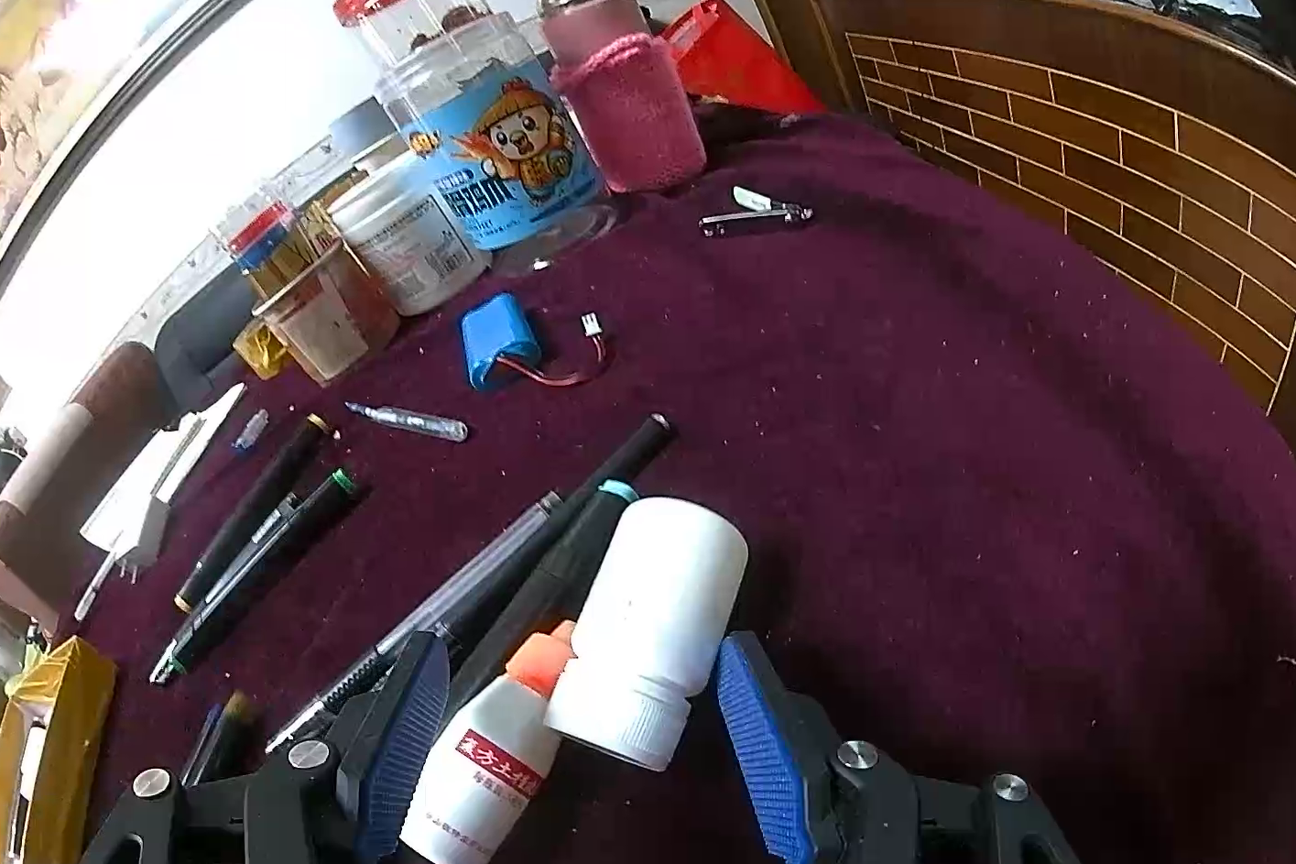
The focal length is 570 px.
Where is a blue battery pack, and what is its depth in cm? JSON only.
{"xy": [493, 327], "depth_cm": 27.5}
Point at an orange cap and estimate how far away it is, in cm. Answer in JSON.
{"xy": [539, 661], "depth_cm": 13.7}
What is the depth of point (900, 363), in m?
0.166
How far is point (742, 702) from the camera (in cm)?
10.0
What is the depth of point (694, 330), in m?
0.228
